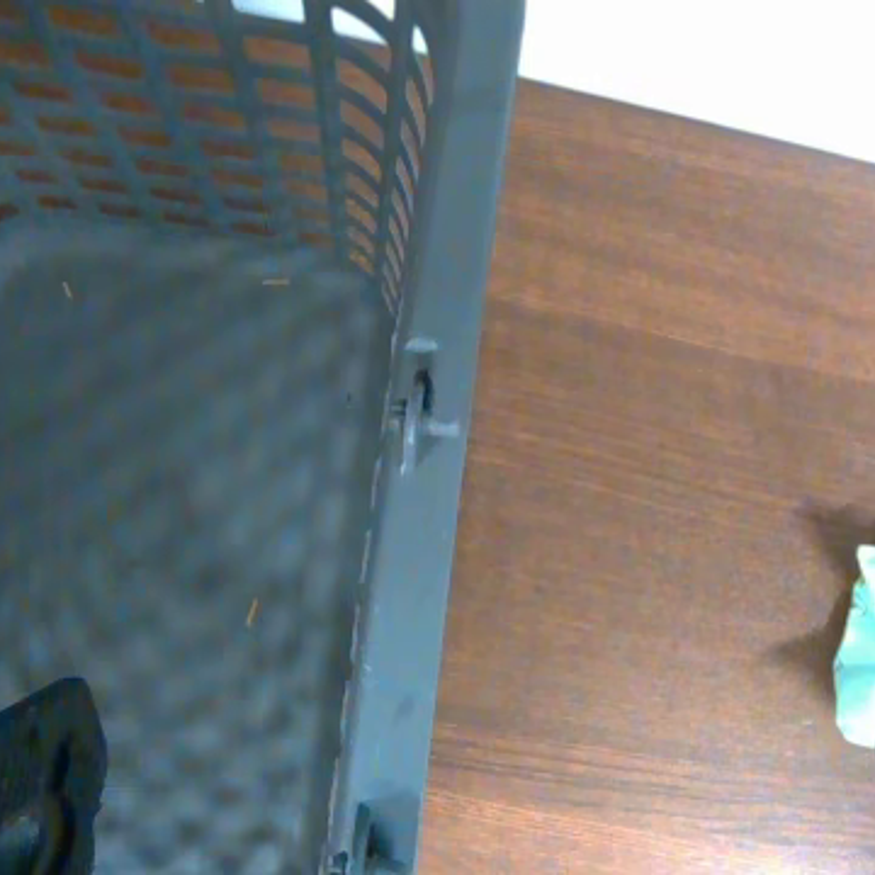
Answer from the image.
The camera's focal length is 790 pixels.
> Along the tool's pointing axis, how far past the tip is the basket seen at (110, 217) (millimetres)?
roughly 373 millimetres
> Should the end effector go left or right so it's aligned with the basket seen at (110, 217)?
left
